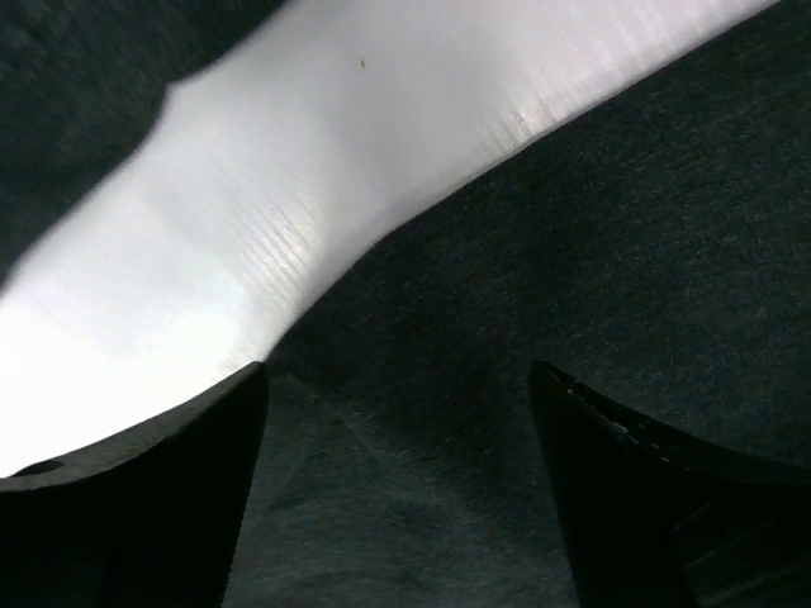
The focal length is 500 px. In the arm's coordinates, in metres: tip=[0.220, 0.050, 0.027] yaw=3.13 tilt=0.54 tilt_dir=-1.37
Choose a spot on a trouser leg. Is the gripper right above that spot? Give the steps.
Trouser leg: pixel (570, 253)
Going straight down, the gripper lands at: (401, 357)
Gap right in the image ≈ 0.050 m
Gap up in the image ≈ 0.035 m
Image right, in the arm's axes = (cos(yaw), sin(yaw)) = (cos(3.13), sin(3.13)) = (-1.000, 0.012)
Image up, in the arm's axes = (-sin(yaw), cos(yaw)) = (-0.012, -1.000)
Move = gap right × image right + gap up × image up = 0.050 × (-1.000, 0.012) + 0.035 × (-0.012, -1.000) = (-0.050, -0.034) m
Target = tip + move = (0.220, 0.050) + (-0.050, -0.034) = (0.170, 0.016) m
Length of the move = √((-0.050)² + (-0.034)²) = 0.060 m
Lined up (within 0.02 m)? 0.060 ≥ 0.02, so no
